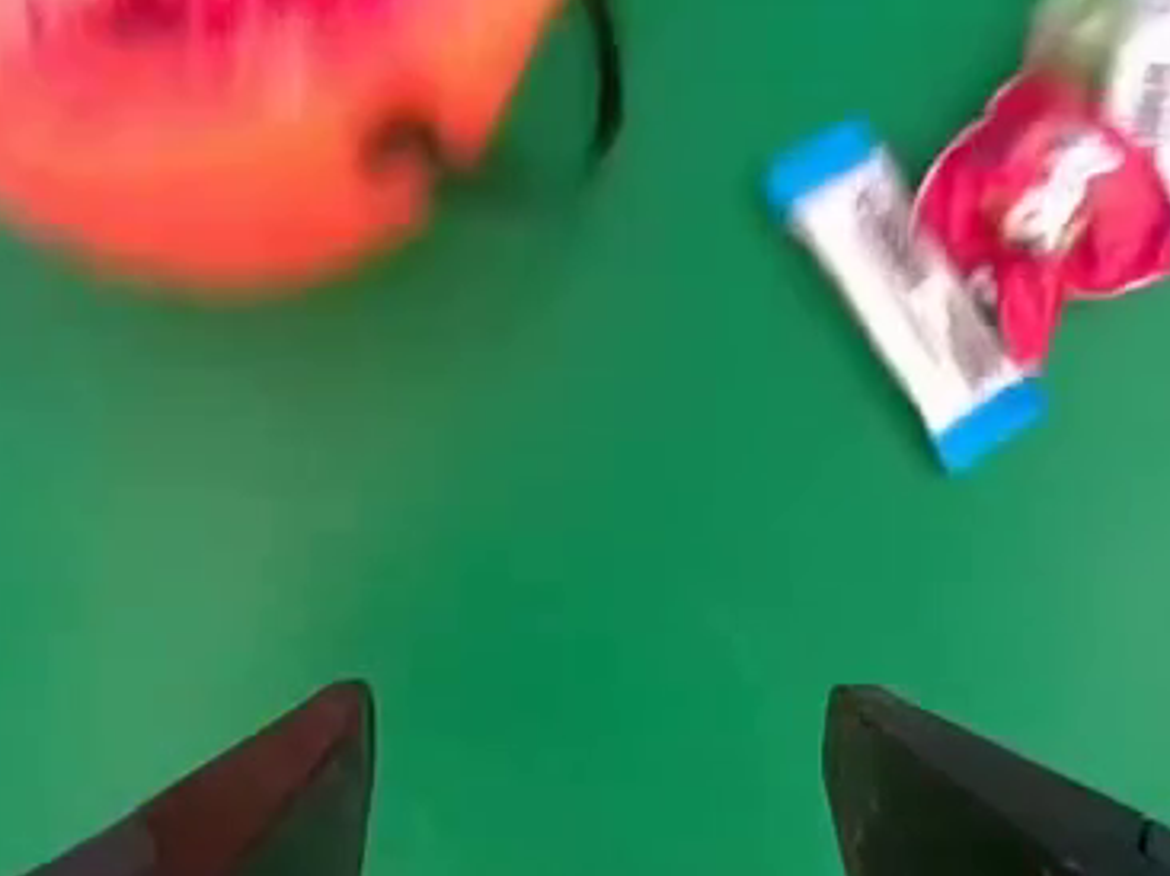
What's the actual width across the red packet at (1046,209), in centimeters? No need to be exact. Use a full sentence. The red packet at (1046,209) has a width of 6 centimeters.
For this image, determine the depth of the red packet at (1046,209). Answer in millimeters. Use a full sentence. Relative to the camera, the red packet at (1046,209) sits at a depth of 260 millimeters.
